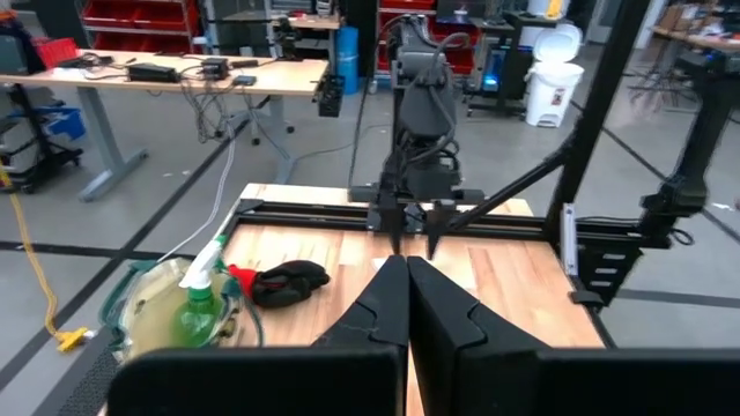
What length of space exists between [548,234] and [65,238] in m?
2.52

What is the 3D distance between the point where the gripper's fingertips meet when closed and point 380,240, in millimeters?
743

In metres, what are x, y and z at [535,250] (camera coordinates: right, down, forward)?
(0.370, 0.088, 0.847)

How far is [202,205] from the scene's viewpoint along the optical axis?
97.55 inches

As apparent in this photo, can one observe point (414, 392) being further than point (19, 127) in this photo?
No

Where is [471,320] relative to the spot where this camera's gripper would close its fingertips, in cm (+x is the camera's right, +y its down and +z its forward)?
(0.7, 0.0, -4.3)

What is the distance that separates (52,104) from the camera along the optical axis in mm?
2833

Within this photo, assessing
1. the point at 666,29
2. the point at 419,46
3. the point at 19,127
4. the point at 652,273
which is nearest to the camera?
the point at 419,46

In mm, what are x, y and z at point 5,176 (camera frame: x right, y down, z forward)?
(-2301, -221, 2322)

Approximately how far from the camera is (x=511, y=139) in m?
3.67

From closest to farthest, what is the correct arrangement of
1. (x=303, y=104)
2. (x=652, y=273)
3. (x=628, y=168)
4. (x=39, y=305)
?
(x=39, y=305), (x=652, y=273), (x=628, y=168), (x=303, y=104)

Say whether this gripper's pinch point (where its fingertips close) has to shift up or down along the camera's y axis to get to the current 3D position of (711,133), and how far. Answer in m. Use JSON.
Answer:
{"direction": "up", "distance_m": 0.169}

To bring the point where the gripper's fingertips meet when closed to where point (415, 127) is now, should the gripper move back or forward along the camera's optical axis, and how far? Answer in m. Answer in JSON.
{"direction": "forward", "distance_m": 0.320}

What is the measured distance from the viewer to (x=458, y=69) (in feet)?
15.19

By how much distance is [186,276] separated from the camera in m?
0.51

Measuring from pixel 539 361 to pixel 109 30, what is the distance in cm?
576.6

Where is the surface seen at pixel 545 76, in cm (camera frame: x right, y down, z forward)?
(167.5, -131.2, 362.0)

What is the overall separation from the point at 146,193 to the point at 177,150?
66.6 cm

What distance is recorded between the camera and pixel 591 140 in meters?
0.73

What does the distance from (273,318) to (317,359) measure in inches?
26.07

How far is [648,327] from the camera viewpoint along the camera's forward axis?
1.79m

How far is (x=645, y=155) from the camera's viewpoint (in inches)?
134.02

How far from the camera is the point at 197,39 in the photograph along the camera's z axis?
9.982ft

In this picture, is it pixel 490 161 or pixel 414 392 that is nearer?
pixel 414 392

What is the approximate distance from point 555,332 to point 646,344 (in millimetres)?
1470

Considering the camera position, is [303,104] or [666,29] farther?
[666,29]

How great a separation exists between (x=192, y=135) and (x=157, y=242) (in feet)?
4.98
